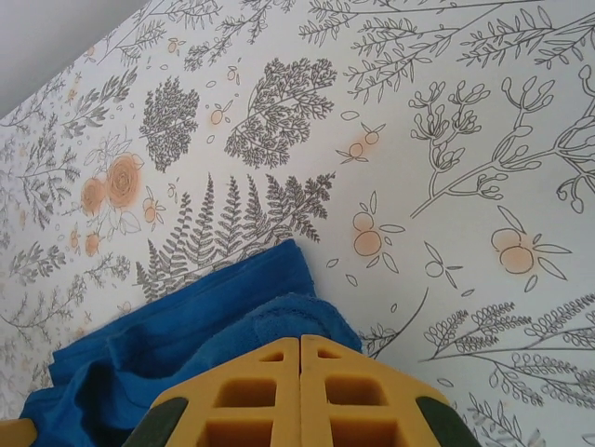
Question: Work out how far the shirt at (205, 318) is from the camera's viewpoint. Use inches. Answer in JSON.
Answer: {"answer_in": 7.9}

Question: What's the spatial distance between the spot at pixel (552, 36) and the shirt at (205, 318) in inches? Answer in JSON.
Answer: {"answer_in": 7.8}

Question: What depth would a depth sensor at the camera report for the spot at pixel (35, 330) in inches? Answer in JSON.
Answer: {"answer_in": 12.6}

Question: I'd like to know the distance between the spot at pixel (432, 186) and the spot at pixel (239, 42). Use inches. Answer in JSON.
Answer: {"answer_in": 5.7}

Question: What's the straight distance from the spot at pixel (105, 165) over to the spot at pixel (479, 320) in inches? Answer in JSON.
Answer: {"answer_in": 10.7}

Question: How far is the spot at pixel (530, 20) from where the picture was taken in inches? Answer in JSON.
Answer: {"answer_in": 5.4}

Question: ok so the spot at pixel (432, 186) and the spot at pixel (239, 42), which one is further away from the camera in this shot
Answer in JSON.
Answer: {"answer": "spot at pixel (239, 42)"}

